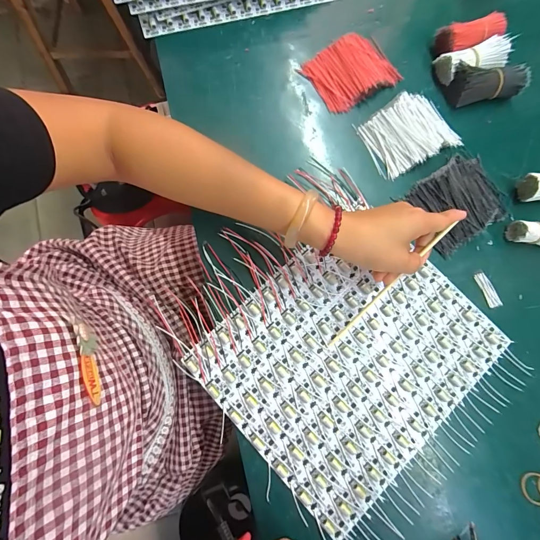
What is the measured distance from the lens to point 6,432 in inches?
7.14

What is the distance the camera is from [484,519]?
0.32 m

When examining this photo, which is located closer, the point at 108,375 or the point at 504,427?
the point at 108,375

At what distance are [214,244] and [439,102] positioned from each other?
1.194 feet

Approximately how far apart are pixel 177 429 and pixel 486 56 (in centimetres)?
65.3

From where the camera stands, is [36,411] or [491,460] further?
[491,460]

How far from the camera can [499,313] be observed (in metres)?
0.36

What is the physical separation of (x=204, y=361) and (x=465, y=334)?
30.0 centimetres

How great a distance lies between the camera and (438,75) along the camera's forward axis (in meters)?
0.42

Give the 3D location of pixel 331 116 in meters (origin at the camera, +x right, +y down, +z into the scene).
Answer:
(0.082, -0.206, 0.412)

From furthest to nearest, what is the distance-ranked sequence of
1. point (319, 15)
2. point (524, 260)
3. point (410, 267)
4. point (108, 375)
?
point (319, 15), point (524, 260), point (410, 267), point (108, 375)

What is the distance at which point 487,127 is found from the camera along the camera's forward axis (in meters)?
0.43

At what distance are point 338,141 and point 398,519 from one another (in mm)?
436

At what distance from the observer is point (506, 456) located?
0.33 meters

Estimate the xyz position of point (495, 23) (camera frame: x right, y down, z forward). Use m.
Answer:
(0.303, -0.331, 0.413)

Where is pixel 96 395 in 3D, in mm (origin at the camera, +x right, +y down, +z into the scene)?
(-136, 99, 242)

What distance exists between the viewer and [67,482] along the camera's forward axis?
0.21m

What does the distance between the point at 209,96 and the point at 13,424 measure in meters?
0.40

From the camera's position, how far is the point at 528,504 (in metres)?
0.32

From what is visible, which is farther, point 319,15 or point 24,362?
point 319,15

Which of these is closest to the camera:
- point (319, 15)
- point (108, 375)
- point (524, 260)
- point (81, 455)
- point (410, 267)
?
point (81, 455)

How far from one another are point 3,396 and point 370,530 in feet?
1.14

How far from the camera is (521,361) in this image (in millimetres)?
352
